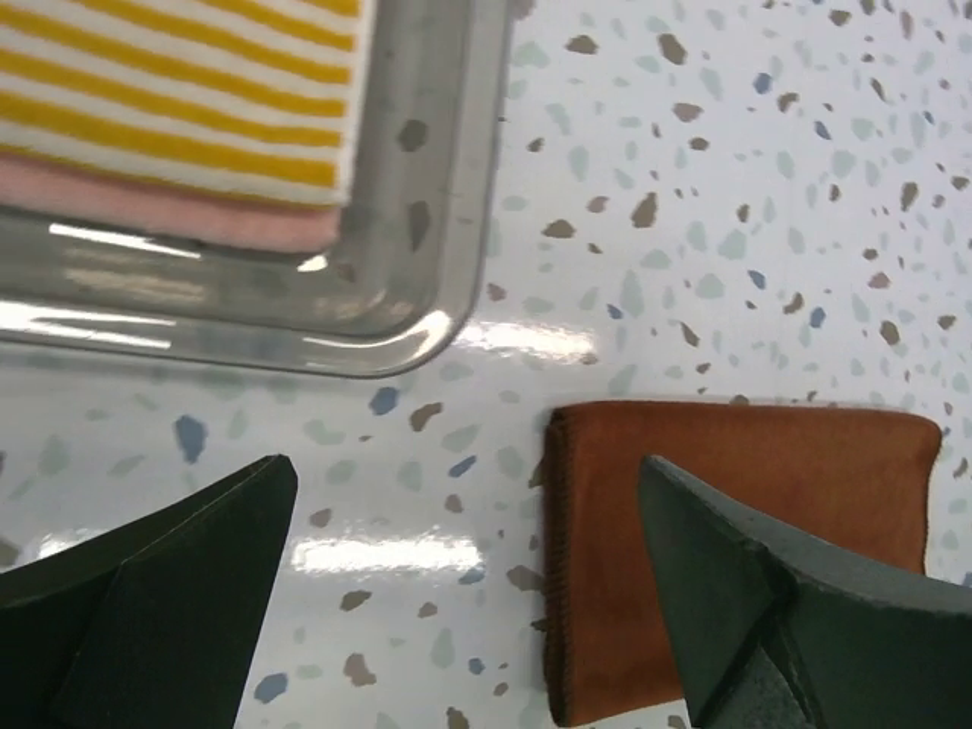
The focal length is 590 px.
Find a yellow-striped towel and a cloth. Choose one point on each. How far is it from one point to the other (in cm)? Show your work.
Yellow-striped towel: pixel (220, 97), depth ≈ 22.6 cm
Cloth: pixel (35, 186), depth ≈ 21.8 cm
Difference across the image ≈ 7.5 cm
Depth difference = 22.6 − 21.8 = 0.8 cm
Total distance = √(difference across the image² + depth difference²) = √(7.5² + 0.8²) = 7.5 cm
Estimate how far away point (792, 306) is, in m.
0.388
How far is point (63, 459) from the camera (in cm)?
24.8
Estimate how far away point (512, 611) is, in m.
0.320
